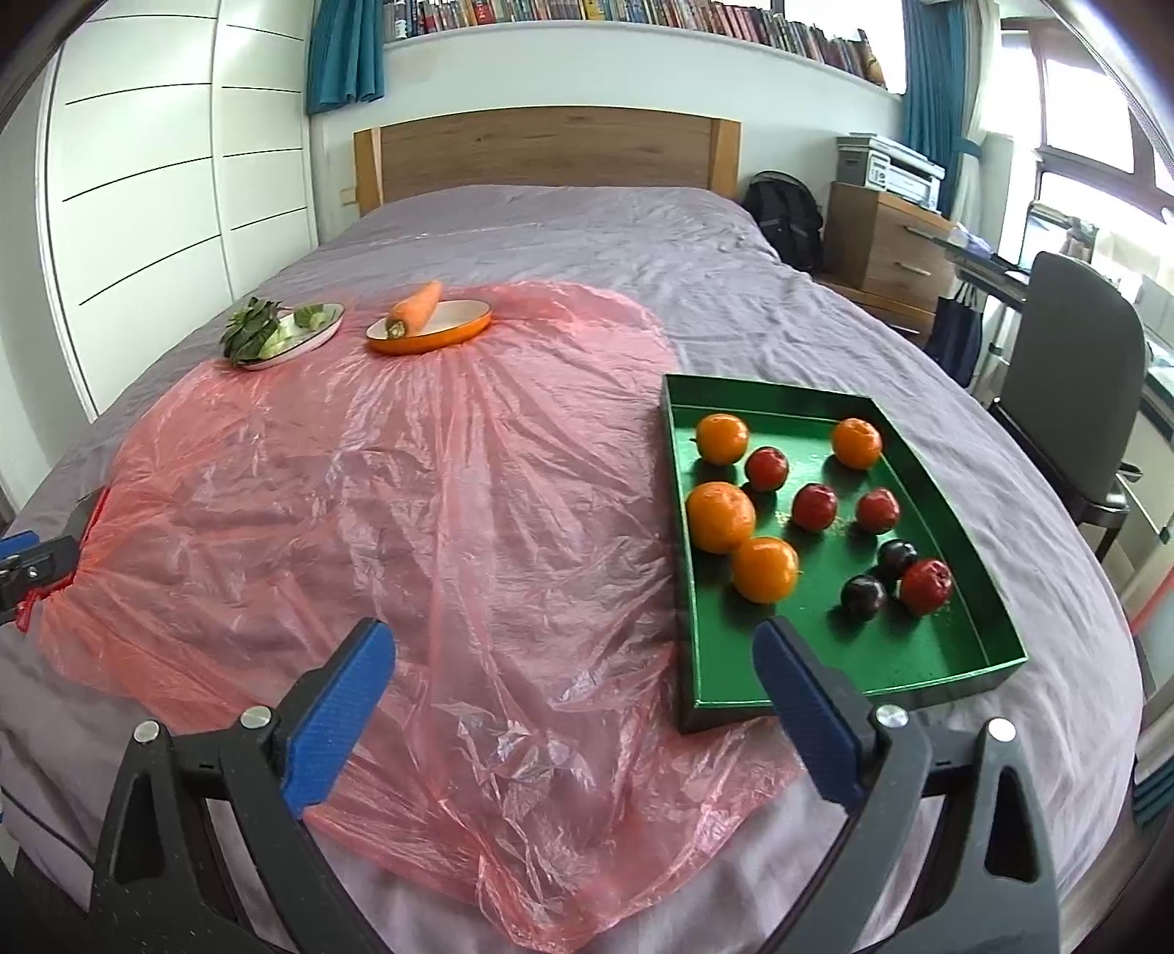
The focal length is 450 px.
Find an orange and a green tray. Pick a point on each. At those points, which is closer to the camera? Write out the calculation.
Orange: pixel (719, 511), depth ≈ 24.6 cm
Green tray: pixel (902, 671), depth ≈ 18.9 cm
Compare the depths: 18.9 < 24.6
Closer: green tray
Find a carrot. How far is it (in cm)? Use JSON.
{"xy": [409, 316], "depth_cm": 50.4}
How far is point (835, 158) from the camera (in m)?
1.29
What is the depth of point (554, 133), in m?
1.33
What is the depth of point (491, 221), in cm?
116.9
